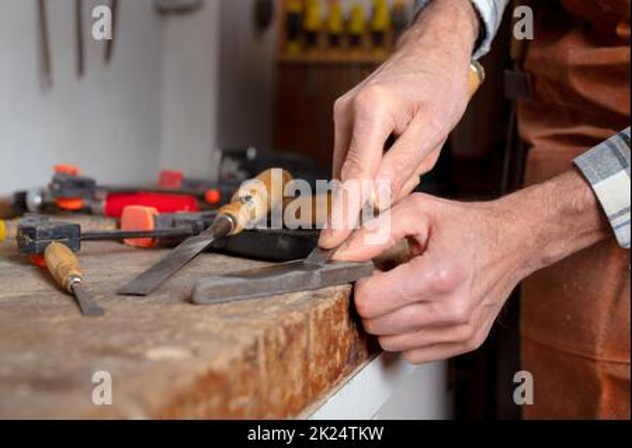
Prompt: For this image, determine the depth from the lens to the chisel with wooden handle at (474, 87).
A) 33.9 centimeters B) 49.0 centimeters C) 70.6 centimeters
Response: C)

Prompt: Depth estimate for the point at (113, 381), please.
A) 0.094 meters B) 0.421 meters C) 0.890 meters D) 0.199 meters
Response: B)

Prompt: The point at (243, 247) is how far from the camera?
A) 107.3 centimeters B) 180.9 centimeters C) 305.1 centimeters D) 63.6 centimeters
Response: D)

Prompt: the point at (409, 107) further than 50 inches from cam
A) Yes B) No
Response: B)

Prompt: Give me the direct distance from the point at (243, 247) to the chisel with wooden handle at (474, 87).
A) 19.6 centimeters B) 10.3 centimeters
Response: A)

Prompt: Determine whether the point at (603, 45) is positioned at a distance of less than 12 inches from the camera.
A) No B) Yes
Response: A)

